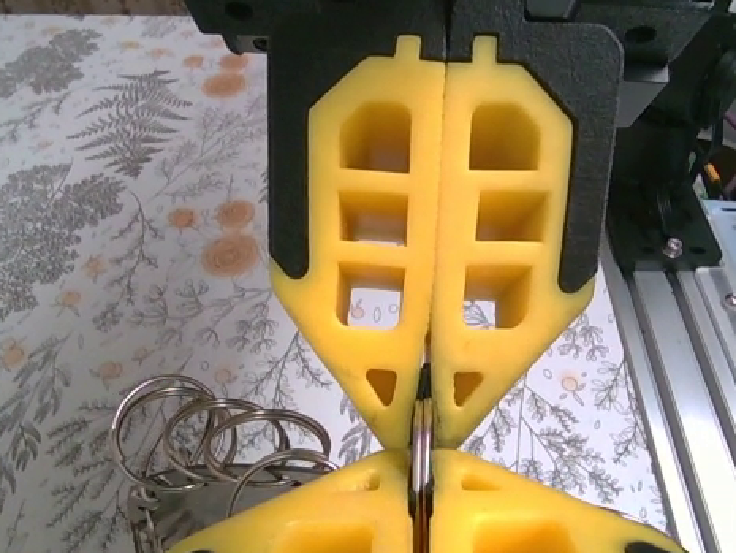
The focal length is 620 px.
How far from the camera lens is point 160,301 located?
0.407m

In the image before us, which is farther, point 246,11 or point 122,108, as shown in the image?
point 122,108

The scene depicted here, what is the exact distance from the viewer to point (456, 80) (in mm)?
90

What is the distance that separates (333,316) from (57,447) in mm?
308

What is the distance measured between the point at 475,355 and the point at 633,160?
385 millimetres

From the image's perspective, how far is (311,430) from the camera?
0.330 meters

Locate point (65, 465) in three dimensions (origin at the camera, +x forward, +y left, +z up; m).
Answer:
(0.337, 0.159, -0.099)

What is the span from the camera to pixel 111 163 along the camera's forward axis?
50.2 cm

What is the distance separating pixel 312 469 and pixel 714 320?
263 millimetres

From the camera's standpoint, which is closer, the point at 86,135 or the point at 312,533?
the point at 312,533

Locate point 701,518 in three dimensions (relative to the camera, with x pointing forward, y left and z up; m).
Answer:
(0.301, -0.168, -0.122)

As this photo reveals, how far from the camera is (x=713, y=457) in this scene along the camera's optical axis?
1.055 ft

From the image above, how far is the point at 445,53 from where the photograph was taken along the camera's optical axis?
0.090 meters

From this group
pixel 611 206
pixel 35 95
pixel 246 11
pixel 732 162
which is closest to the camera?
pixel 246 11

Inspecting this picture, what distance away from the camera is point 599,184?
3.59 inches

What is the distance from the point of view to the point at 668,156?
1.347 feet

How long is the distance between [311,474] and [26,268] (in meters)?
0.254

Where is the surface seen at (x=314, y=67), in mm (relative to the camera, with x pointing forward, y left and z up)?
(91, 8, 31)

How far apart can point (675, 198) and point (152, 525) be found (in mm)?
393

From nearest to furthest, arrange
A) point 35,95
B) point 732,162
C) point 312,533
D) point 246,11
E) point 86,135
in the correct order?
1. point 312,533
2. point 246,11
3. point 732,162
4. point 86,135
5. point 35,95

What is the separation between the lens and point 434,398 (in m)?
0.097

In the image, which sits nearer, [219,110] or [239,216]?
[239,216]
